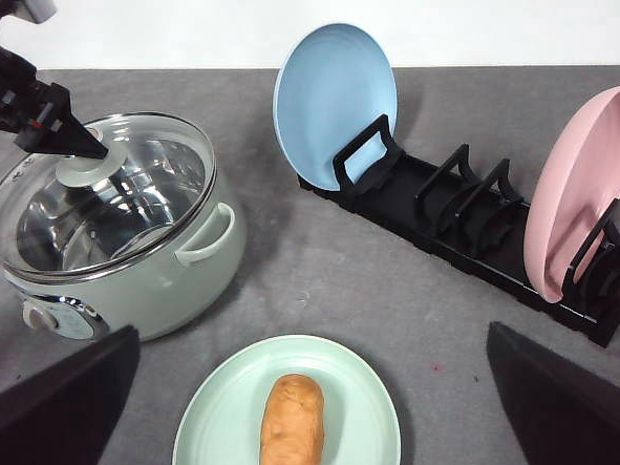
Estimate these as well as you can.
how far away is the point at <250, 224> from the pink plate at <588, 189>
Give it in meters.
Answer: 0.392 m.
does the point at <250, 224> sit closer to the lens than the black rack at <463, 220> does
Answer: No.
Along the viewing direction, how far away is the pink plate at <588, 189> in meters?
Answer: 0.488 m.
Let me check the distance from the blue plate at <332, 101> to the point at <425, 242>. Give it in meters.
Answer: 0.215 m.
